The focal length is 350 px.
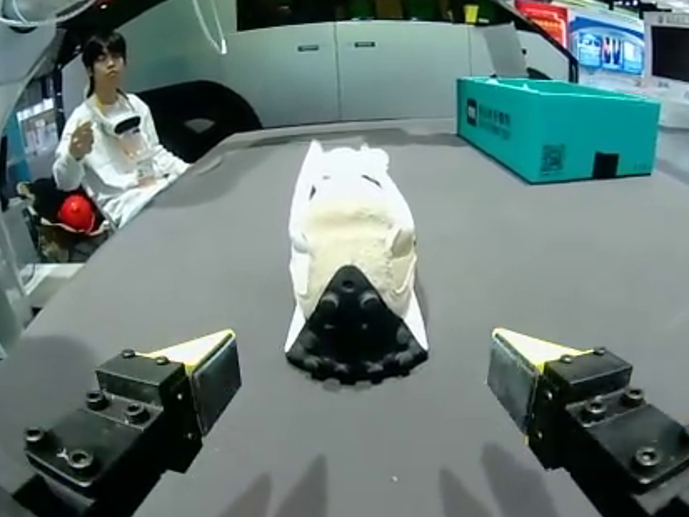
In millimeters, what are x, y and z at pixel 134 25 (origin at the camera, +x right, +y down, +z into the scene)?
(-1744, -1775, 2002)

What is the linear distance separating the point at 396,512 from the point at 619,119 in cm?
60.4

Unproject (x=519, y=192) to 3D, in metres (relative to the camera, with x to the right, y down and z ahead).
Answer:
(0.244, -0.087, 0.444)

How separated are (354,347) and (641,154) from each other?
2.008 feet

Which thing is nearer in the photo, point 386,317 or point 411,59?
point 386,317

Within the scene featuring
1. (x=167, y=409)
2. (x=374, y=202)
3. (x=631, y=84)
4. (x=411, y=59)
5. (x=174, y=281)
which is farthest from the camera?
(x=631, y=84)

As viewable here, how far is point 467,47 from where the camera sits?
7.369ft

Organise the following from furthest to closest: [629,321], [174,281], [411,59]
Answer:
1. [411,59]
2. [174,281]
3. [629,321]

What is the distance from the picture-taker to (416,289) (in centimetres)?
29.2

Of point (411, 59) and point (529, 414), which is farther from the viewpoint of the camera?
point (411, 59)

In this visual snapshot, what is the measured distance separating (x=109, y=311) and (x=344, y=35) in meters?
2.524

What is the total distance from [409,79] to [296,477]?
2.687 metres

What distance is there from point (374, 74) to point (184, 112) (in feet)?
4.927

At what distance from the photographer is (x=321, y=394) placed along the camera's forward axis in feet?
0.684

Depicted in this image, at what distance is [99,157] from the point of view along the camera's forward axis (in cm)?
113.6

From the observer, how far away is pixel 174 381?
80mm

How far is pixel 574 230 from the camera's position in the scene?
1.111ft

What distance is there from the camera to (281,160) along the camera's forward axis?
67.7 centimetres

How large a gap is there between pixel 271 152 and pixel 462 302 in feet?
1.988

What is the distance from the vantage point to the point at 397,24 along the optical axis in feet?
7.061

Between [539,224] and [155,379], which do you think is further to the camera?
[539,224]

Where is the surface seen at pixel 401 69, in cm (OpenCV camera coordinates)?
(41.3, -139.6, 232.6)

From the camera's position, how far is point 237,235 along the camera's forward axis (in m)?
0.407
